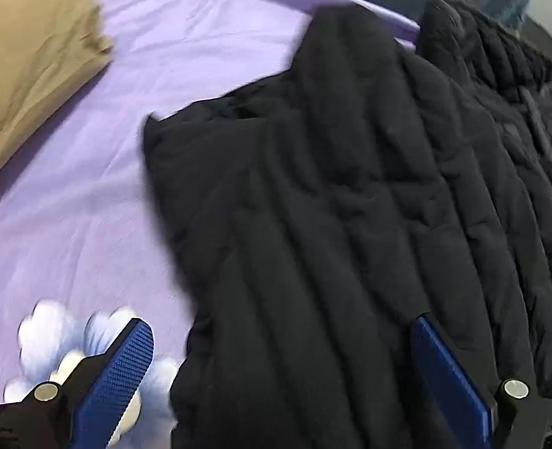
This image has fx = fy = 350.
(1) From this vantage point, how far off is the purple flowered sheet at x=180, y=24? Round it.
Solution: 30 cm
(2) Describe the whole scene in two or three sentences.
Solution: A black quilted garment, which looks like a puffer jacket, lies on light purple fabric with a white and pale blue flower print. Part of something tan shows in the top left corner. Two gripper fingers with blue pads reach in from the bottom edge.
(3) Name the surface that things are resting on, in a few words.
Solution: Light purple flowered fabric
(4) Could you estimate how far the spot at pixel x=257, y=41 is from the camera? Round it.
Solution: 29 cm
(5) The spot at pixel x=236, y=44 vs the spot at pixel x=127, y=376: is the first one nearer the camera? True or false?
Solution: false
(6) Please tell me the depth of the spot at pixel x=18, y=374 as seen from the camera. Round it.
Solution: 17 cm
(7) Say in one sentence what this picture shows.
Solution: The picture shows a close view of a black quilted garment on purple flowered fabric, with a gripper's two fingers at the bottom.
